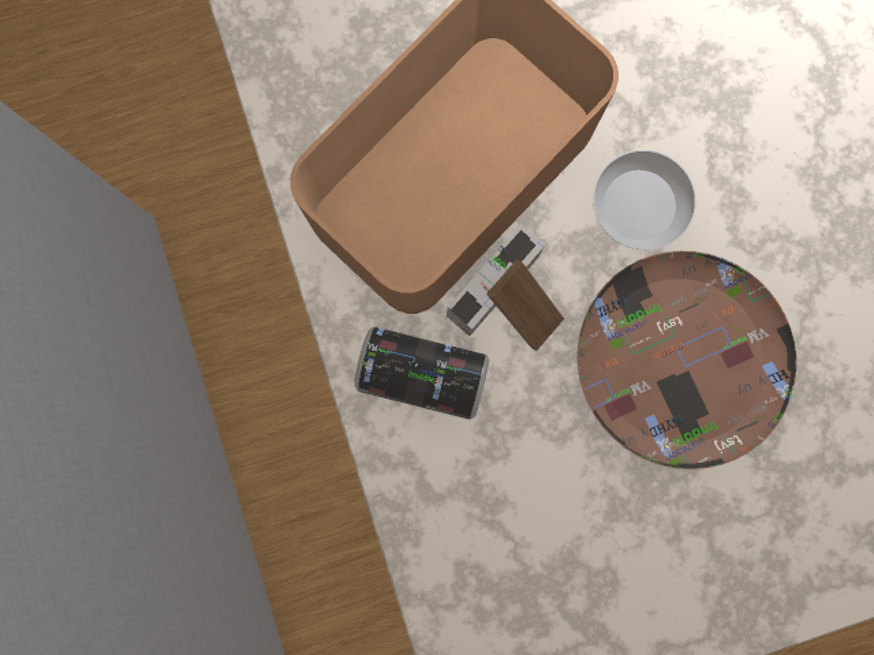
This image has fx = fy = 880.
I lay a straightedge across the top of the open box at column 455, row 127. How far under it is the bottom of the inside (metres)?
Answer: 0.13
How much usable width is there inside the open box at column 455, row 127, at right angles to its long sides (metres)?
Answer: 0.16
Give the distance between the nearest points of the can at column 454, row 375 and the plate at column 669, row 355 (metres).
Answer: 0.09
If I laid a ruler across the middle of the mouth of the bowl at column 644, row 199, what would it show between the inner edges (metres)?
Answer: 0.10
